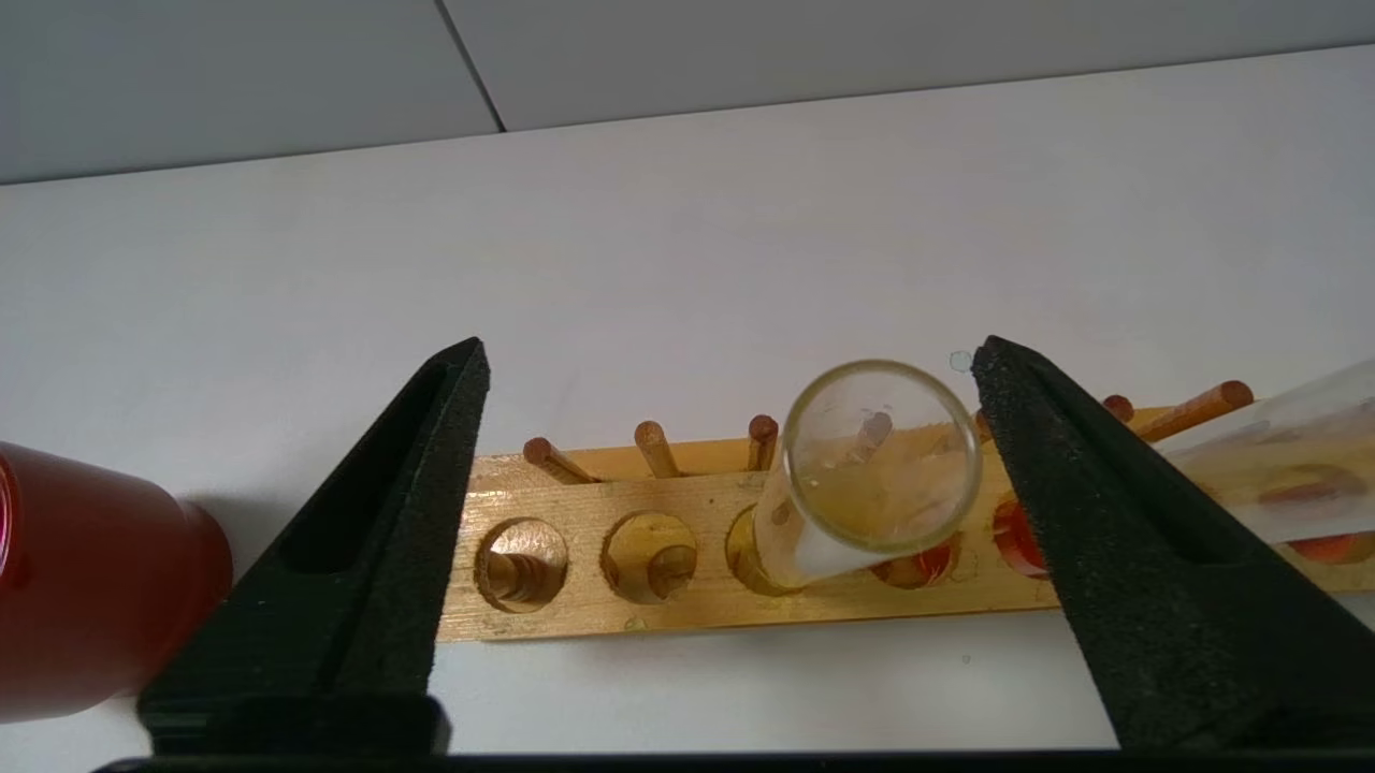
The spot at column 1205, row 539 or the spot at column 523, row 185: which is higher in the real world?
It's the spot at column 1205, row 539.
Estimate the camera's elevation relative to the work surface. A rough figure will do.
The camera is at 25 cm.
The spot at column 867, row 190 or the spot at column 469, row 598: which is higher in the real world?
The spot at column 469, row 598 is higher.
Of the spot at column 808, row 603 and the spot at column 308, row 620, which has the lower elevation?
It's the spot at column 808, row 603.
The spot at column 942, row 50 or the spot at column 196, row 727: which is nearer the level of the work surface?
It's the spot at column 942, row 50.
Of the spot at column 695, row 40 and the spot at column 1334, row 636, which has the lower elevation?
The spot at column 695, row 40 is lower.
